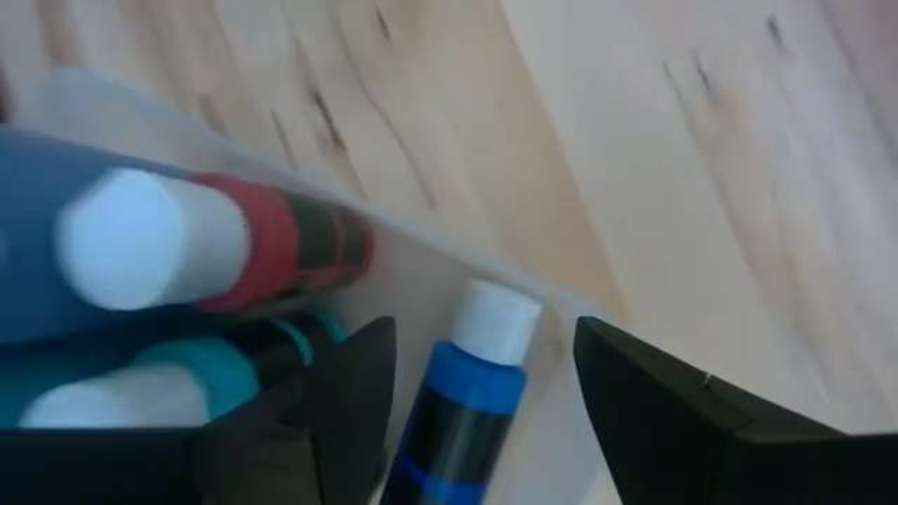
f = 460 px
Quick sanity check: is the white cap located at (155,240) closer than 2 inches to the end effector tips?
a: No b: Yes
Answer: a
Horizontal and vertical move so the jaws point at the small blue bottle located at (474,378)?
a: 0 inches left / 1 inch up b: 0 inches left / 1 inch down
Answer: b
